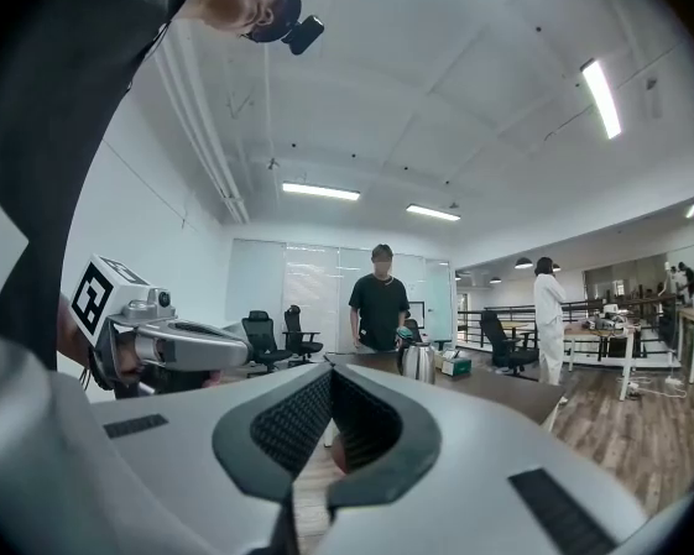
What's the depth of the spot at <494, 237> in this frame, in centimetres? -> 380.3
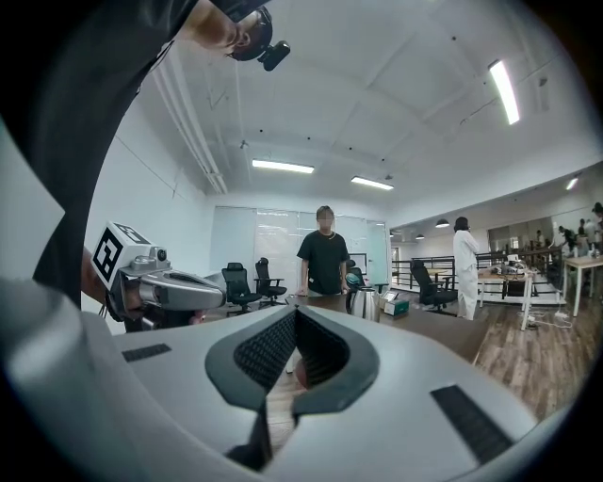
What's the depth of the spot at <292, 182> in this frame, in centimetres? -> 398.8
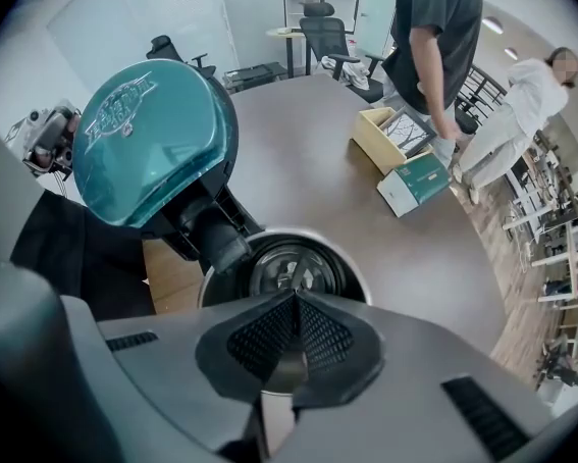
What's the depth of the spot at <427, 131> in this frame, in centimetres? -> 23.8
